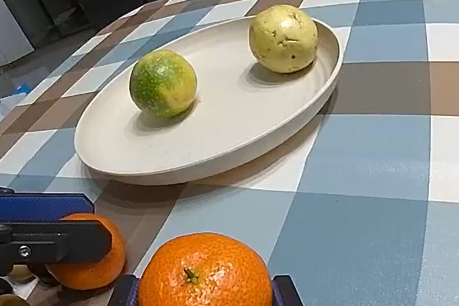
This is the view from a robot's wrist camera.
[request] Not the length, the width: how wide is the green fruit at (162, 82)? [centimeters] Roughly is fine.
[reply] ~5 centimeters
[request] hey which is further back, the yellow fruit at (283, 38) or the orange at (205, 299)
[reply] The yellow fruit
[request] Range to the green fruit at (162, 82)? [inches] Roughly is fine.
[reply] ~10 inches
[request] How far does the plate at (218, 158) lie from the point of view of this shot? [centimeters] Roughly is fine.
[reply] ~19 centimeters
